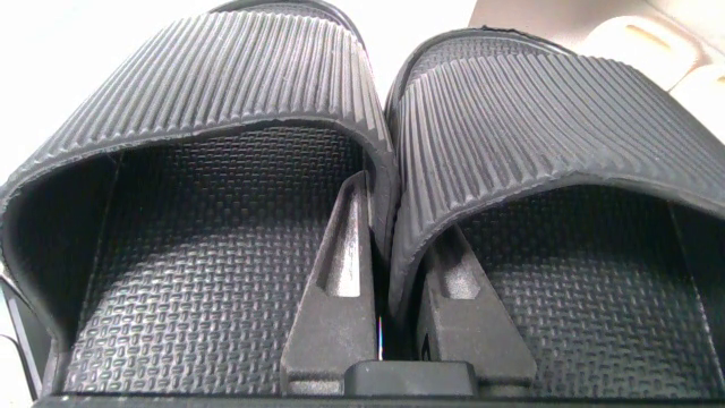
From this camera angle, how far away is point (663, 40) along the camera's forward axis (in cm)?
39.0

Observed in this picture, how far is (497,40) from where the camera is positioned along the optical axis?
0.517 feet

